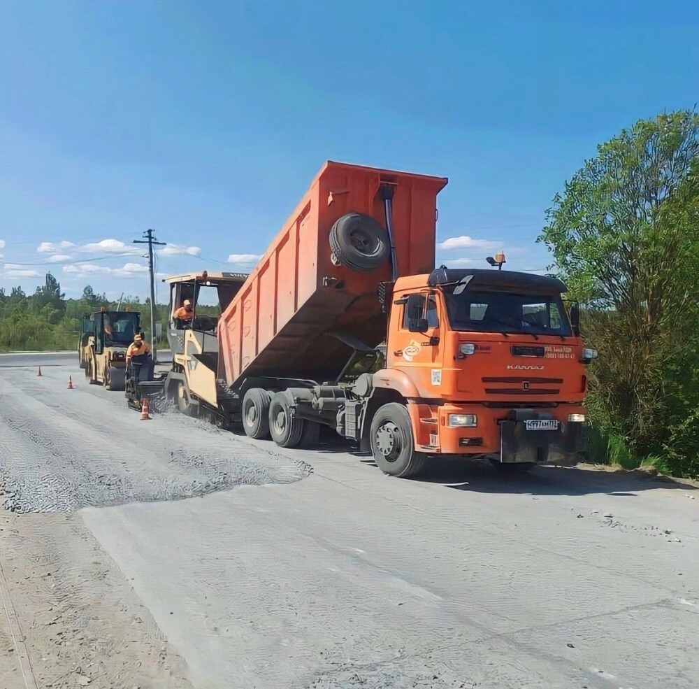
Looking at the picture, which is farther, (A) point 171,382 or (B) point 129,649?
(A) point 171,382

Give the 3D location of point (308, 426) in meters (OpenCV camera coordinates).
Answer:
(-0.65, 1.29, 11.64)

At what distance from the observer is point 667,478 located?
10102 millimetres

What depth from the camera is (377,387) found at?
31.3 ft

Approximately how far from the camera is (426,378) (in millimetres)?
8672

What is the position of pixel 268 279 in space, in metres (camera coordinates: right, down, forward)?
(-1.30, -1.04, 11.78)

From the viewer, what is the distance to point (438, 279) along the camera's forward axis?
8703 mm

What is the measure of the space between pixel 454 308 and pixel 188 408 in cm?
837

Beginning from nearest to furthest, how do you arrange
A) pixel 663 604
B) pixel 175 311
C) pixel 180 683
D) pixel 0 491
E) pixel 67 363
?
pixel 180 683 < pixel 663 604 < pixel 0 491 < pixel 175 311 < pixel 67 363

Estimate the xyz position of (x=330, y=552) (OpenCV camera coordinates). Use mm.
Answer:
(-148, 1662, 5867)

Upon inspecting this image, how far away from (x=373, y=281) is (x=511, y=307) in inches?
86.2

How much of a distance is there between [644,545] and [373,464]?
15.3 ft

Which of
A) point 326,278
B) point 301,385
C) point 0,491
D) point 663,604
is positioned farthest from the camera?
point 301,385

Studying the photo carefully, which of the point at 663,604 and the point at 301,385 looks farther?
the point at 301,385

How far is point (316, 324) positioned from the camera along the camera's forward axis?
11211mm

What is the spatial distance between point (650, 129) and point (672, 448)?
4874 millimetres

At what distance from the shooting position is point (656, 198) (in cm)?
1139

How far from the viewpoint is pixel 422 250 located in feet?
35.9

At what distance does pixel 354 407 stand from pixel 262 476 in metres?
1.82

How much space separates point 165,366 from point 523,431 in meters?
12.5

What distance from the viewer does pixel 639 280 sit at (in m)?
10.9

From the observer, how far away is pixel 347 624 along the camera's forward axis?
14.4 ft
